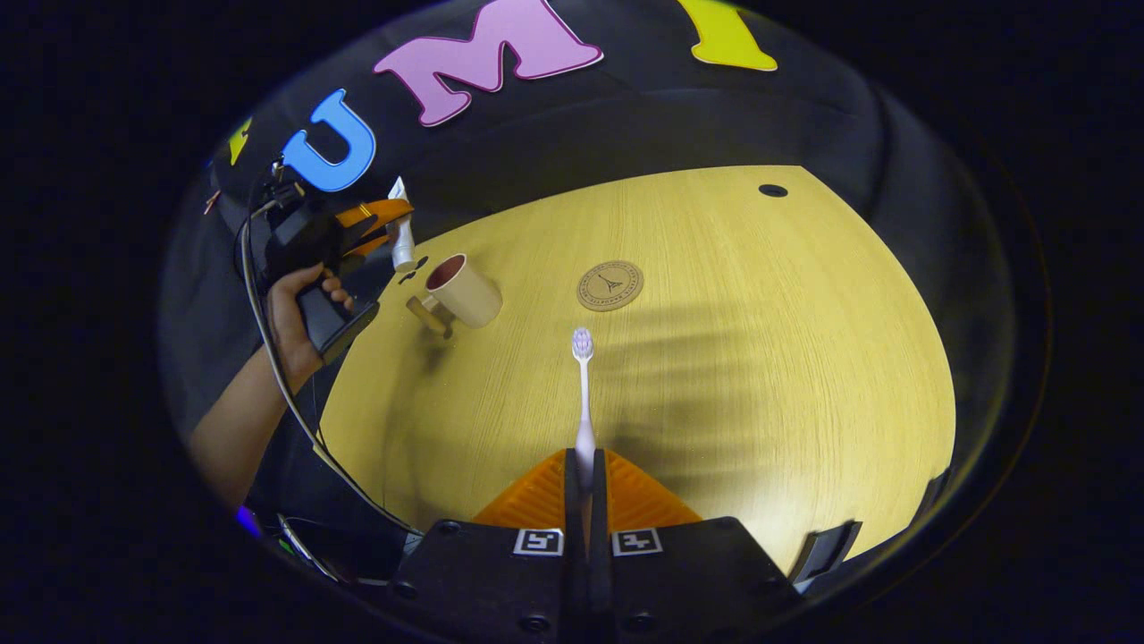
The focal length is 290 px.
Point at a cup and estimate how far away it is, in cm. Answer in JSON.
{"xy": [462, 289], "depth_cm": 36.6}
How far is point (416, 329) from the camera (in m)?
0.499
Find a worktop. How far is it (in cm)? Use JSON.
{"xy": [760, 358], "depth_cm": 23.8}
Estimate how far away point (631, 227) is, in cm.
43.2
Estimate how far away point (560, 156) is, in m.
0.472
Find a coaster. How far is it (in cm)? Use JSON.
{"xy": [609, 285], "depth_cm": 37.2}
